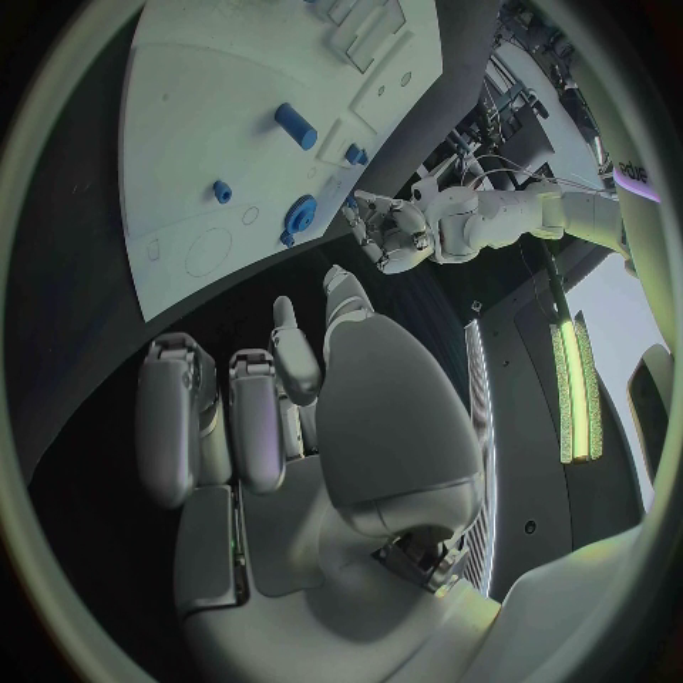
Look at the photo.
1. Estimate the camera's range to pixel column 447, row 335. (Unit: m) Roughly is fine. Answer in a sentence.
Pixel column 447, row 335 has a depth from the camera of 2.25 m.
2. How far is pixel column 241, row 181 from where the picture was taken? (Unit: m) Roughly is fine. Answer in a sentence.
Looking through the camera, pixel column 241, row 181 is about 0.15 m away.
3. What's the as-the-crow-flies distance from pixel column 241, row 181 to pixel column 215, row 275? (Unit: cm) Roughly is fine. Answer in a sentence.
distance from pixel column 241, row 181 to pixel column 215, row 275 is roughly 13 cm
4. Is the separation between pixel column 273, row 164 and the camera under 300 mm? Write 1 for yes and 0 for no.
1
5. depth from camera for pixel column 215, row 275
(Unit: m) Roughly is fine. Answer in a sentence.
Pixel column 215, row 275 sits 0.23 m from the camera.
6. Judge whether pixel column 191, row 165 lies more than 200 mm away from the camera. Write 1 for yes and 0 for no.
0
